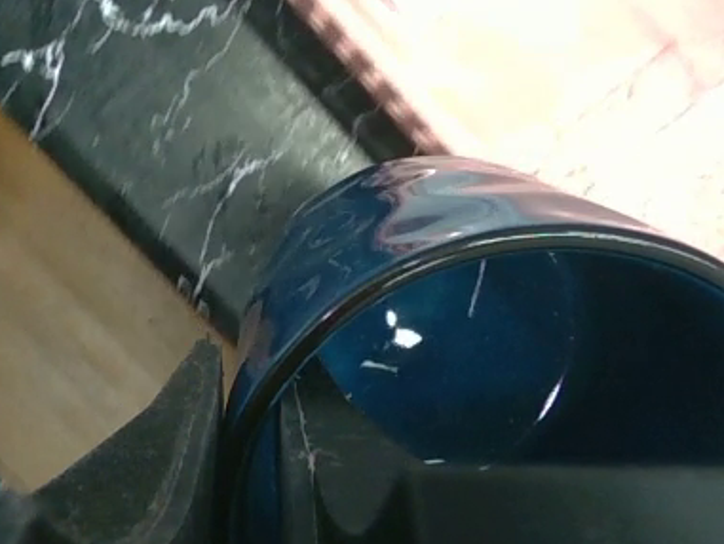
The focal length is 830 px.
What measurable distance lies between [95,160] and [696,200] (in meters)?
0.222

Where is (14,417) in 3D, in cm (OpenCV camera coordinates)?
(-13.5, 5.6, 30.7)

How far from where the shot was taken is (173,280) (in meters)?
0.336

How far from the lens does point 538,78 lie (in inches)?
13.70

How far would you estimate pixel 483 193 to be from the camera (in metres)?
0.131

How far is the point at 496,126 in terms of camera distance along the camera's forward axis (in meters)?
0.348

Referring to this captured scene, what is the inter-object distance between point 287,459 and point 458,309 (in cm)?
10.3

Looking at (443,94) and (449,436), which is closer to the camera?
(449,436)

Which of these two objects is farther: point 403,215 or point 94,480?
point 403,215

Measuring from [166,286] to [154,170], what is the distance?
2.04 inches

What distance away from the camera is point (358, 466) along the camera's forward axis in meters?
0.086

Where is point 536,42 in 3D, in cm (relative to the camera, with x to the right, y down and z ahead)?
(7.0, -9.4, 34.6)

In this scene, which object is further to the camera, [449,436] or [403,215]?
[449,436]

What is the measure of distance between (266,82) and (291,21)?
0.026 meters

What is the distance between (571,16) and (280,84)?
0.123 m

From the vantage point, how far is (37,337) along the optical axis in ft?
0.996

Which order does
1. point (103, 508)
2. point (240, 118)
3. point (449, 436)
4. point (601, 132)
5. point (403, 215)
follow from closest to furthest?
point (103, 508) < point (403, 215) < point (449, 436) < point (240, 118) < point (601, 132)

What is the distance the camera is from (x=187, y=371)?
0.392 feet

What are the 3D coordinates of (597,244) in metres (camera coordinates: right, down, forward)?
(0.029, -0.004, 0.107)

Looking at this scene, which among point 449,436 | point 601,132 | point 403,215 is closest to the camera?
point 403,215

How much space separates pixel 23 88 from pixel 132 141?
0.048 meters

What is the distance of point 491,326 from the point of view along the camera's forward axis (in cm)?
19.2

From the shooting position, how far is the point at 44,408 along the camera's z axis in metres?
0.308
